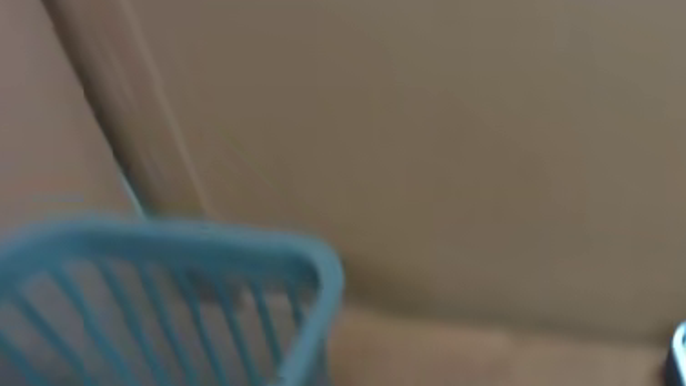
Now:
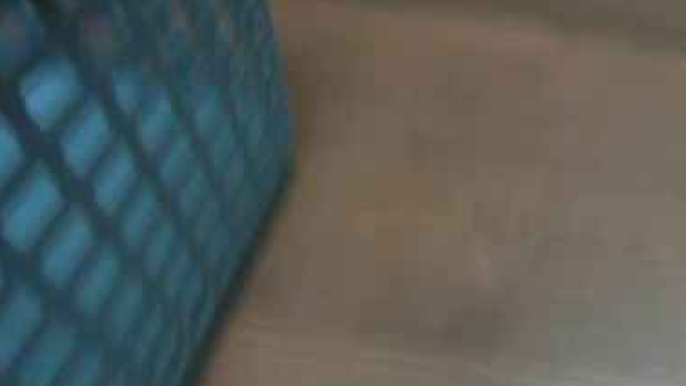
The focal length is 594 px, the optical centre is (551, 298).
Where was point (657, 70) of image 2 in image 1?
[587, 361]
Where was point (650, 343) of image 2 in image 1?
out of view
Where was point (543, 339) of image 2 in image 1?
out of view
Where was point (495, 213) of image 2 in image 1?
out of view
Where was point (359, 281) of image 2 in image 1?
out of view
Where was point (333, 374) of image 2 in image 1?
out of view
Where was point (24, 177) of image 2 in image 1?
out of view
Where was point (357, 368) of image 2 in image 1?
out of view
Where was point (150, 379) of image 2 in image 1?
out of view
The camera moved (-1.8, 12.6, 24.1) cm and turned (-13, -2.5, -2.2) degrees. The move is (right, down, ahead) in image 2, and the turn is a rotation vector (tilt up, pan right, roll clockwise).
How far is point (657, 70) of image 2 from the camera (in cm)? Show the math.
Same point in image 1: (587, 361)
Lens distortion: small
Without the rotation = (587, 361) rotated by (13, 2.5, 2.2) degrees = (613, 227)
Parallax in y = 227 - 70 = 157 px
Pixels from centre = 227 - 298 = -71 px
Depth = (focal length * move down - pixels from centre * move ahead) / parallax = (594 * 12.6 - (-71) * 24.1) / 157 = (7484.4 - (-1711.1)) / 157 = 9195.5 / 157 = 58.6 cm
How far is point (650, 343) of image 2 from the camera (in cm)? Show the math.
Same point in image 1: out of view, so can't triangulate
Estimated depth: about 41.3 cm
